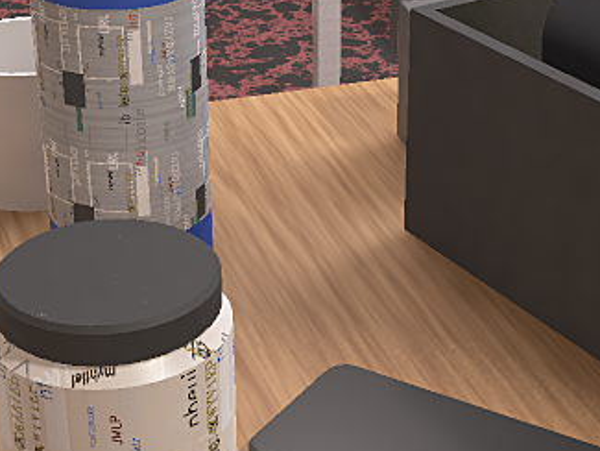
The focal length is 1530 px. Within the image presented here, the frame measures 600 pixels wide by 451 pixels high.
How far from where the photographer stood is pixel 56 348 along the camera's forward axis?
47.7cm

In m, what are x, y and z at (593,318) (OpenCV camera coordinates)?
(0.130, 0.041, 0.670)

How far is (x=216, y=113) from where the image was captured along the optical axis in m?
0.917

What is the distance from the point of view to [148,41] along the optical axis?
2.131 ft

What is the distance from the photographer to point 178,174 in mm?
686

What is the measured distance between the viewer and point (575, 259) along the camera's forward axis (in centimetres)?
67.1

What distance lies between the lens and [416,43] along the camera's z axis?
0.733 m

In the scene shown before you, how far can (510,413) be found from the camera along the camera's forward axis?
64.0 centimetres

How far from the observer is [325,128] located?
35.34 inches

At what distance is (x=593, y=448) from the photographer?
1.981 feet
